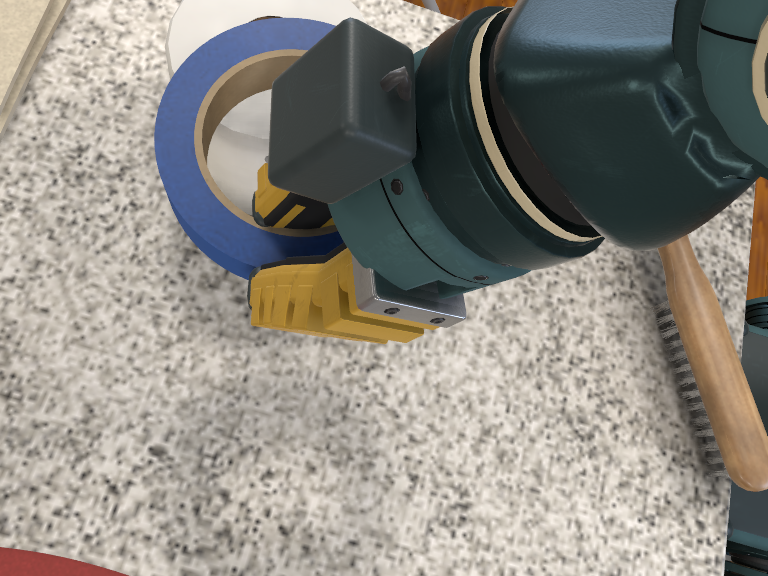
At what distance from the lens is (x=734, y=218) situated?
491 mm

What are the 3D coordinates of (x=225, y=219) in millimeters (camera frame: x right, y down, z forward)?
(-61, -26, 257)

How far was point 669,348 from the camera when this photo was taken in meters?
0.447

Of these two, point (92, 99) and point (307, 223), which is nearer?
point (307, 223)

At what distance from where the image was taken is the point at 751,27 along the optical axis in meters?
0.105

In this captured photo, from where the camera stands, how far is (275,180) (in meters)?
0.169

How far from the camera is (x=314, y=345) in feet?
1.339

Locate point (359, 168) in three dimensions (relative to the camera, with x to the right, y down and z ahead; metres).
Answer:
(-0.006, -0.029, 0.161)

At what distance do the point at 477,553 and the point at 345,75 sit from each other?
1.050ft

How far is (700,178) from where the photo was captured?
0.132 m

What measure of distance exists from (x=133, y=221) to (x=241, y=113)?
12.2 cm

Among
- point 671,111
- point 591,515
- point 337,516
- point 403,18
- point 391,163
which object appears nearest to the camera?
point 671,111

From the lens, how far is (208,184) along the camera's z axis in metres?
0.259

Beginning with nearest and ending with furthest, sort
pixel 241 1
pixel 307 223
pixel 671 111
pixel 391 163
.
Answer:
pixel 671 111
pixel 391 163
pixel 307 223
pixel 241 1

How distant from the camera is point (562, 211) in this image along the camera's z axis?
159mm

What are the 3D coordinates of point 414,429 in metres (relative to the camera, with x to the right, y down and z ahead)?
(0.018, 0.085, 0.404)

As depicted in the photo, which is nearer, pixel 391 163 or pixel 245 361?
pixel 391 163

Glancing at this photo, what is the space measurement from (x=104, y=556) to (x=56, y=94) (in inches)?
11.04

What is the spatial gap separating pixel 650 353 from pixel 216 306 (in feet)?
0.932

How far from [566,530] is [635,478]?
0.057 m

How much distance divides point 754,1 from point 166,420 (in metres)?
0.352

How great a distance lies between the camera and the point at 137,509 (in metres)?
0.365

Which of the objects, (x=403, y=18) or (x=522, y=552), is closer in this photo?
(x=522, y=552)
